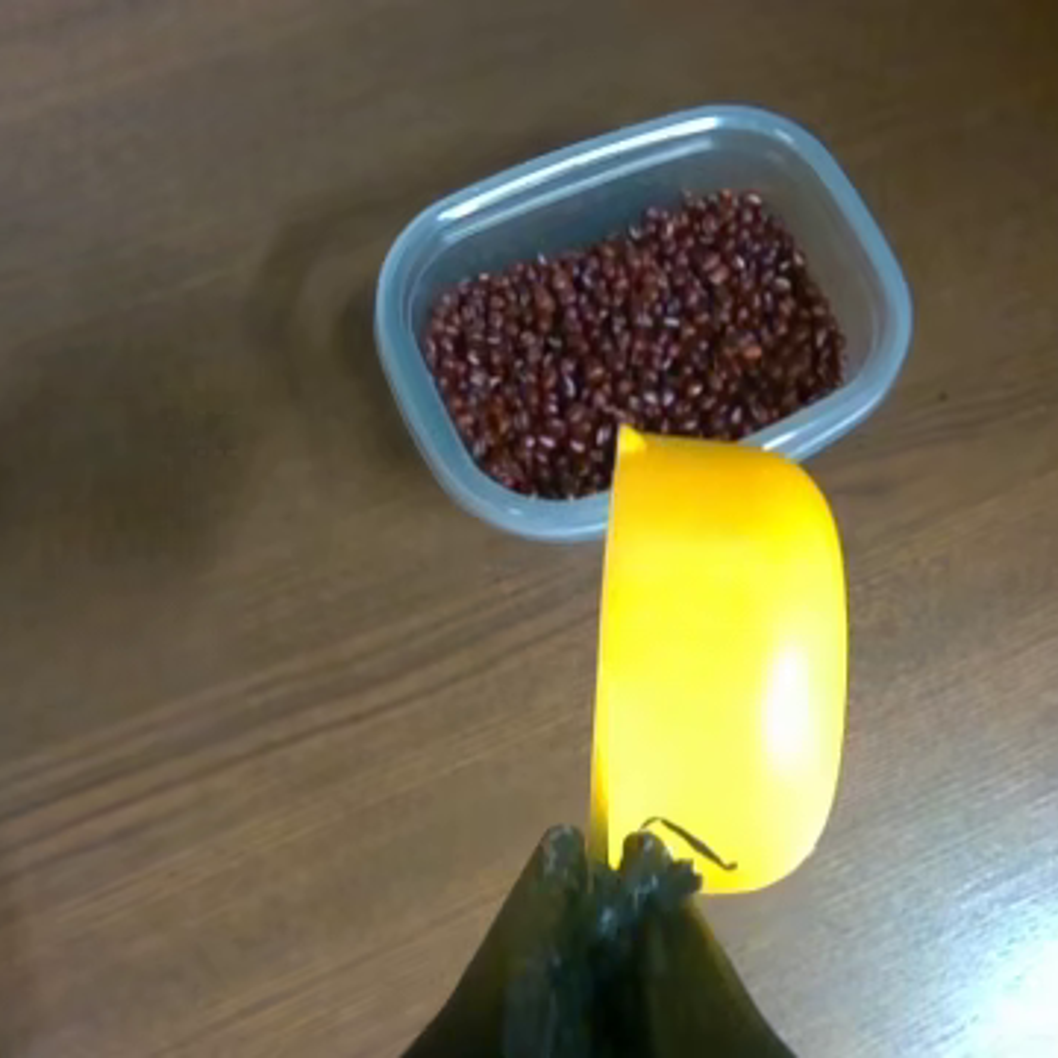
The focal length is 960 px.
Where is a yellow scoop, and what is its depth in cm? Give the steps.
Pixel: (721, 686)
Endpoints: (601, 656), (845, 672)
Size in the image = √((845 − 601)² + (672 − 656)²) = 245 px
Real size ≈ 2.6 cm
Depth = focal length × real size ÷ size in the image = 960 × 2.6 ÷ 245 = 10.2 cm
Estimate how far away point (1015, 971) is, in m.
0.33
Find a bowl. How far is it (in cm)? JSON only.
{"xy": [565, 201], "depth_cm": 31.6}
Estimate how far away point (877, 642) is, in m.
0.35
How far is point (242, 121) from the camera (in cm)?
38.2
